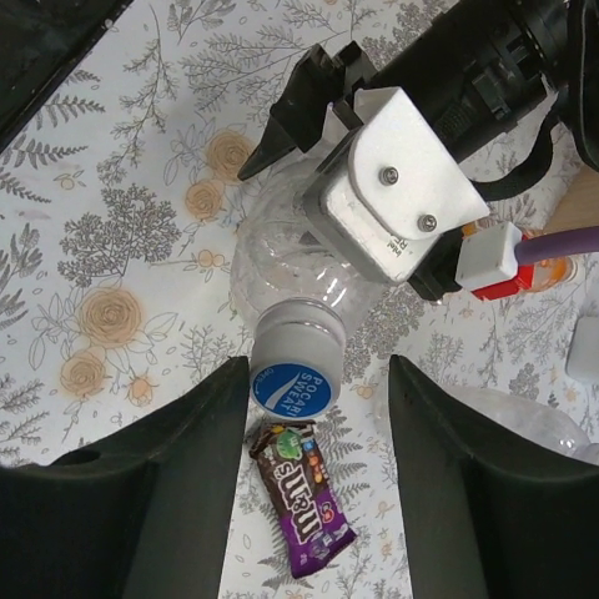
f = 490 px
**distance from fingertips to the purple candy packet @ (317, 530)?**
Estimated at 29.7 centimeters.

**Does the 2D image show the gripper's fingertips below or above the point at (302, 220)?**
In the 2D image, the gripper's fingertips are below the point at (302, 220).

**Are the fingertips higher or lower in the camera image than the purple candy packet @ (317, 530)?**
In the camera image, the fingertips appear higher than the purple candy packet @ (317, 530).

